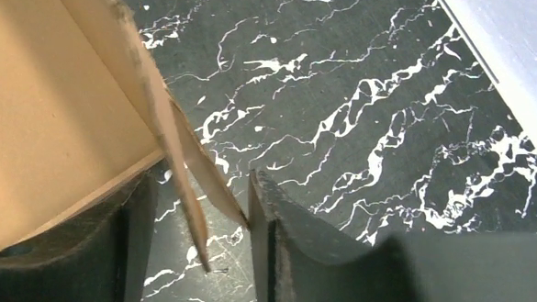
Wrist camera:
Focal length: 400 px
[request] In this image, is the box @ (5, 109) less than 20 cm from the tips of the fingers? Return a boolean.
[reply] false
